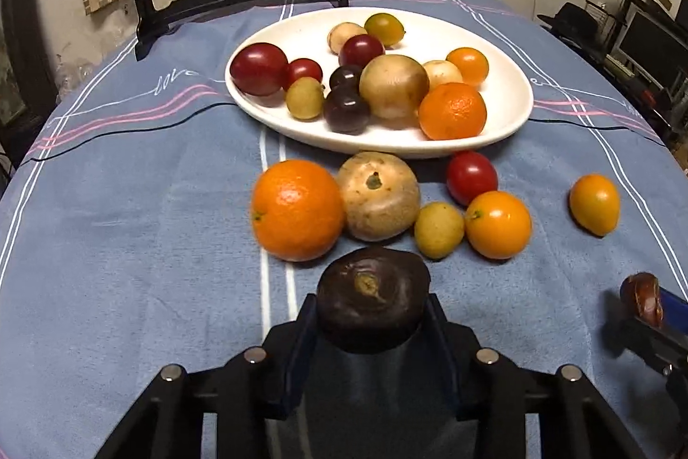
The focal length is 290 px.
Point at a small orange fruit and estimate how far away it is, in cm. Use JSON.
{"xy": [297, 215], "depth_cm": 11.1}
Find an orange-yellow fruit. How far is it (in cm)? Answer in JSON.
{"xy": [595, 200], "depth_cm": 14.6}
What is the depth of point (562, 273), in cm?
14.3
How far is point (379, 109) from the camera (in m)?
0.175
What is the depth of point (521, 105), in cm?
18.7
